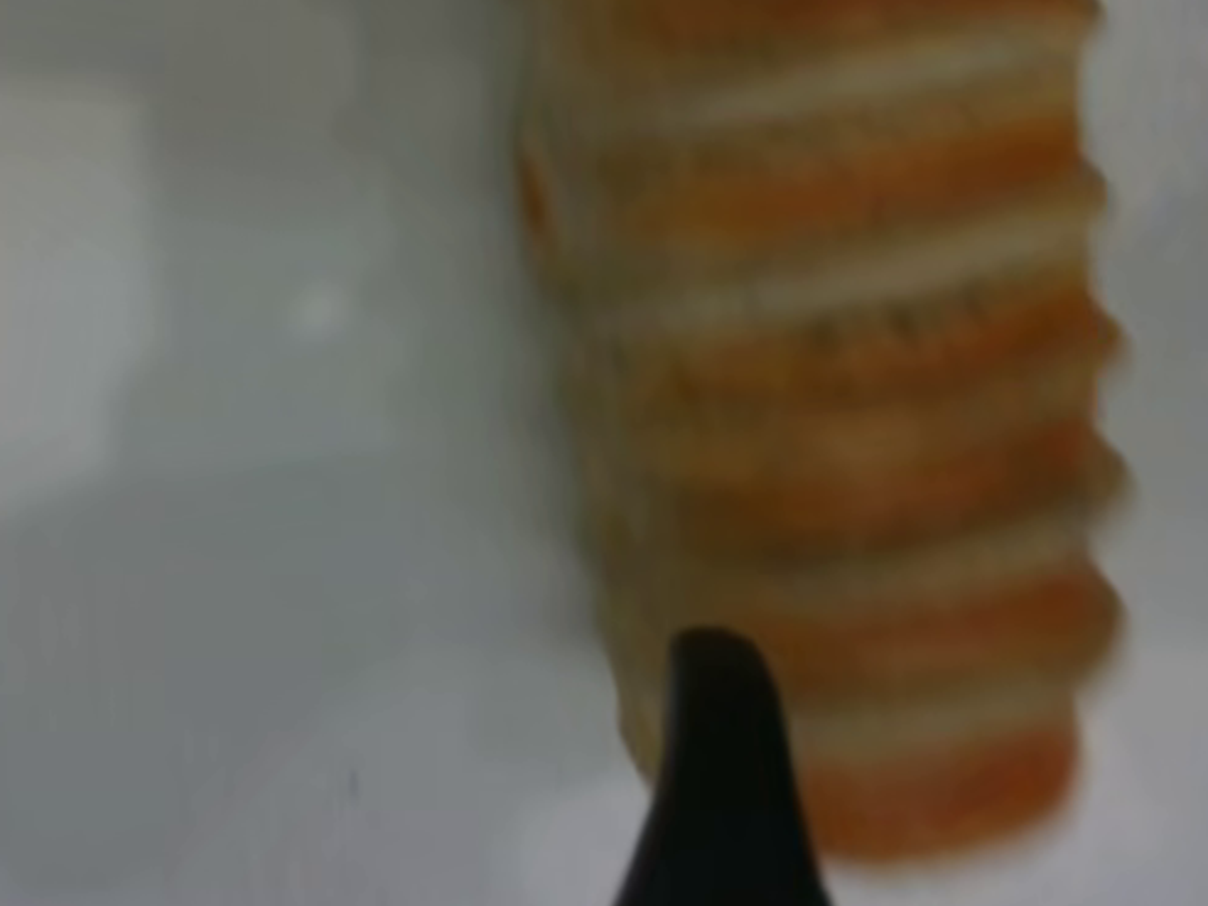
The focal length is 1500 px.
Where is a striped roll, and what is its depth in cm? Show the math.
Pixel: (836, 305)
Opposite edges: (558, 335), (1099, 298)
Apparent size = √((1099 - 558)² + (335 - 298)²) = 542 px
Actual size ≈ 6.1 cm
Distance from the camera = focal length × actual size / apparent size = 1500 × 6.1 / 542 = 16.9 cm
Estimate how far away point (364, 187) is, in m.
0.184
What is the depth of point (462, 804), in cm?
20.1
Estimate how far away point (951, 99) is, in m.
0.154
